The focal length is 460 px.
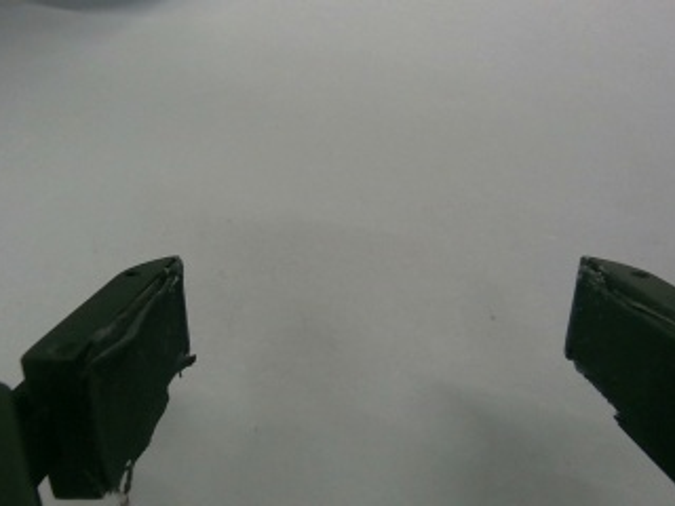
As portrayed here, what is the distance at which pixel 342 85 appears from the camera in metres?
0.224

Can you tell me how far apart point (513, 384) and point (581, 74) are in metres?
0.184

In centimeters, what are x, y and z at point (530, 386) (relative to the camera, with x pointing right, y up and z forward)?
(5.6, -3.9, 13.3)

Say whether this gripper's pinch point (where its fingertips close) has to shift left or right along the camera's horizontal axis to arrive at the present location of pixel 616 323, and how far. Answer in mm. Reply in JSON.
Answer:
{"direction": "right", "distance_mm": 40}

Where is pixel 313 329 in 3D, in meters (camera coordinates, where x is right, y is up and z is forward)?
(-0.007, -0.024, 0.141)

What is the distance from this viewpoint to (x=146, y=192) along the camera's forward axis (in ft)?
0.567

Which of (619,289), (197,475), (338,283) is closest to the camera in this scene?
(619,289)

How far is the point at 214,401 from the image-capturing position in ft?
0.411

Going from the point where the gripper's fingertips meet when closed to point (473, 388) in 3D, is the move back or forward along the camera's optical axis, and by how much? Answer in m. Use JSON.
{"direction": "forward", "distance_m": 0.019}

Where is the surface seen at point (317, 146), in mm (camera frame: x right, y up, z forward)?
(-8, 45, 194)

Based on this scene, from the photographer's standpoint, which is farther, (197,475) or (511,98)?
(511,98)

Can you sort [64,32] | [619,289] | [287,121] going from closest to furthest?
1. [619,289]
2. [287,121]
3. [64,32]

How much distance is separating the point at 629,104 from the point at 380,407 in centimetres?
19.9

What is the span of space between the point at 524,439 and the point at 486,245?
6.8cm

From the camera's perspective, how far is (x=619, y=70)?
0.241 metres

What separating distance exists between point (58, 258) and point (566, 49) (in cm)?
26.9

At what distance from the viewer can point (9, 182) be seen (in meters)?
0.173

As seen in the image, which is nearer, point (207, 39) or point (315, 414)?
point (315, 414)

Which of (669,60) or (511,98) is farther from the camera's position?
(669,60)

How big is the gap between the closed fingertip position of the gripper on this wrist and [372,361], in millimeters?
35

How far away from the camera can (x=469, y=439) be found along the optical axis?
4.84 inches

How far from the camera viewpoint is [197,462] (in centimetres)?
11.6

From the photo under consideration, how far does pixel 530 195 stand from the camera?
0.596 ft

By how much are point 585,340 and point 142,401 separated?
0.268 ft

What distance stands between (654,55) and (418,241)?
20.0cm

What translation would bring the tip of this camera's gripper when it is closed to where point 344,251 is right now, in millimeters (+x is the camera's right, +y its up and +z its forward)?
(-6, 7, 48)

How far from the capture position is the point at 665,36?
26.5 cm
